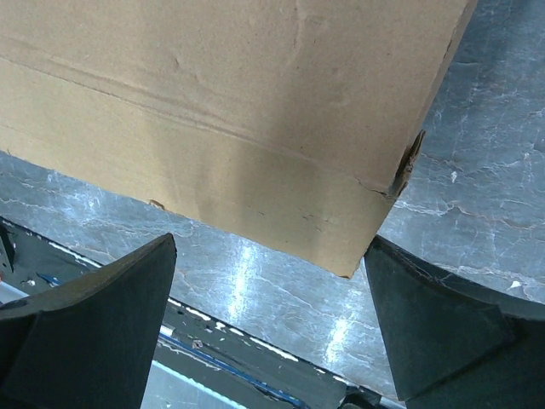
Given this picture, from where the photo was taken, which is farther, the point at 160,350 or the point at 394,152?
the point at 160,350

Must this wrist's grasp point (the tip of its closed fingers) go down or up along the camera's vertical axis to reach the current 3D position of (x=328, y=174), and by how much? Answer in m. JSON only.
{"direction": "up", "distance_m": 0.027}

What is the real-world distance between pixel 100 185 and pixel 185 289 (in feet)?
0.575

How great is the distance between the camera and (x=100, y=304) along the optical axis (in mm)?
84

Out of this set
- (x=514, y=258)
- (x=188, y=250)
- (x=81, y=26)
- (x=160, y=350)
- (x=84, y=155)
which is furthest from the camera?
(x=160, y=350)

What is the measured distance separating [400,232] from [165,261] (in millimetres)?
144

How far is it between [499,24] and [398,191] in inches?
4.07

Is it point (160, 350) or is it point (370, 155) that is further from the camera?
point (160, 350)

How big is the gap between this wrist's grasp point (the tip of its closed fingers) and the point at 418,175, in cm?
9.9

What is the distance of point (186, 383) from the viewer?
1.275ft

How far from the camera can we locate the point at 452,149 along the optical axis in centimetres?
17.6

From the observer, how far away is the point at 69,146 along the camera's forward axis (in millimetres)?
153

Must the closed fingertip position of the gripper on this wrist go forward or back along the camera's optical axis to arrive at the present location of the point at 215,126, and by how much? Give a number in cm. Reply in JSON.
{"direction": "back", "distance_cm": 3.2}

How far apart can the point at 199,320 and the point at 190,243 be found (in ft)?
0.307

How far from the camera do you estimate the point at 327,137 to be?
10.6cm

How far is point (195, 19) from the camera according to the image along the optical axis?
10.4 cm

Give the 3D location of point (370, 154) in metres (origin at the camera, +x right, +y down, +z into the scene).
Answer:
(0.031, -0.016, 0.104)

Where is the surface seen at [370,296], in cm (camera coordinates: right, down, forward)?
(7.1, 6.5, 24.0)

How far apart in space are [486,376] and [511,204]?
0.144m

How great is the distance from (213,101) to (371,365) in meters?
0.251

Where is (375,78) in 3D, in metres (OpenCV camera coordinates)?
(0.030, -0.037, 0.096)

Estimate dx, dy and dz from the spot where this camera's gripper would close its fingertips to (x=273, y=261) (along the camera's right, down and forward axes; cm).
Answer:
(0.3, 2.6, 10.8)

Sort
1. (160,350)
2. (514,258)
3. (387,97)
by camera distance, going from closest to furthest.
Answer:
(387,97) → (514,258) → (160,350)

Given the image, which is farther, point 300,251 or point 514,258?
point 514,258

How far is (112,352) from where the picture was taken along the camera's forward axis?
0.299 feet

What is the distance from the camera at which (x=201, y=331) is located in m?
0.335

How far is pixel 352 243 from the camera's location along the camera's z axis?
0.425ft
